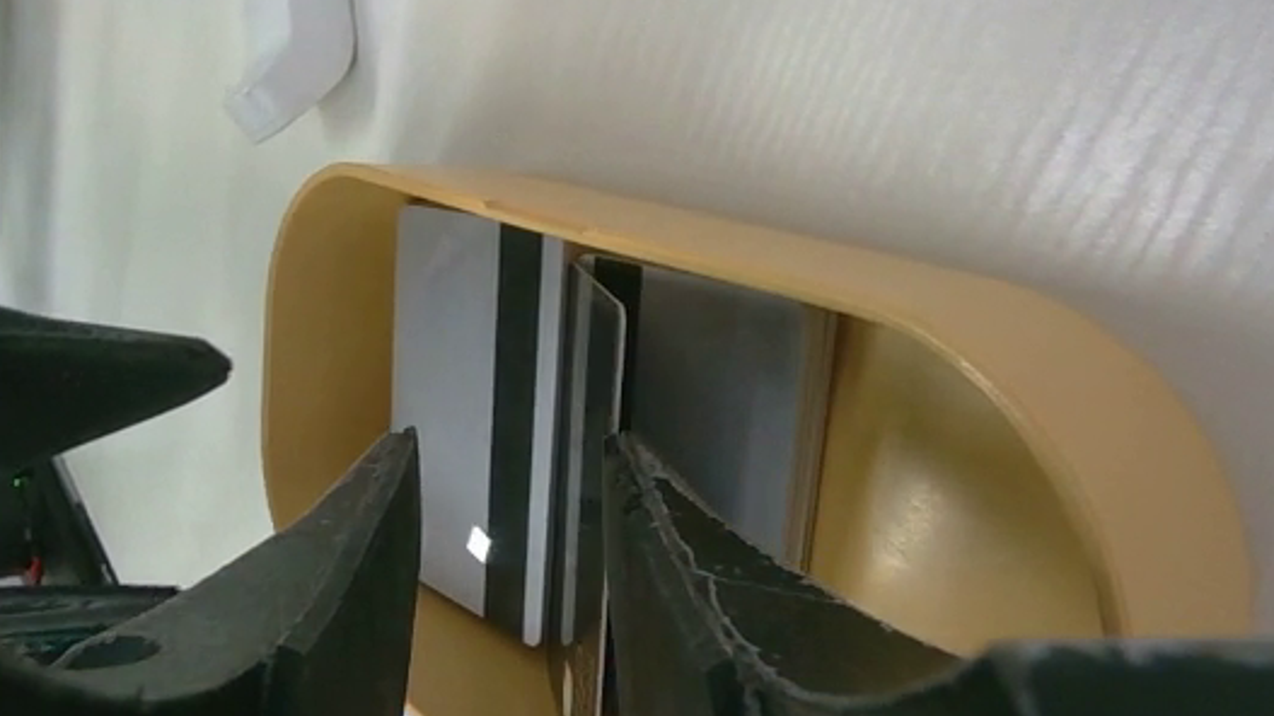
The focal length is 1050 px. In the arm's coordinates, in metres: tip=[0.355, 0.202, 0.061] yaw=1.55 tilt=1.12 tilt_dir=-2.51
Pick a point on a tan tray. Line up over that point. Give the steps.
Tan tray: at (1026, 509)
Where the gripper would land: (700, 418)
Offset right in the image ~ 0.049 m
Offset up in the image ~ -0.008 m
Image right, in the arm's axes = (cos(yaw), sin(yaw)) = (cos(1.55), sin(1.55)) = (0.021, 1.000)
Image up, in the arm's axes = (-sin(yaw), cos(yaw)) = (-1.000, 0.021)
Move = offset right * image right + offset up * image up = 0.049 * (0.021, 1.000) + (-0.008) * (-1.000, 0.021) = (0.009, 0.049) m
Goal = tip + move = (0.355, 0.202) + (0.009, 0.049) = (0.364, 0.251) m
Distance to move = sqrt(0.009**2 + 0.049**2) = 0.050 m
Lined up already (within 0.02 m)? 0.050 >= 0.02, so no
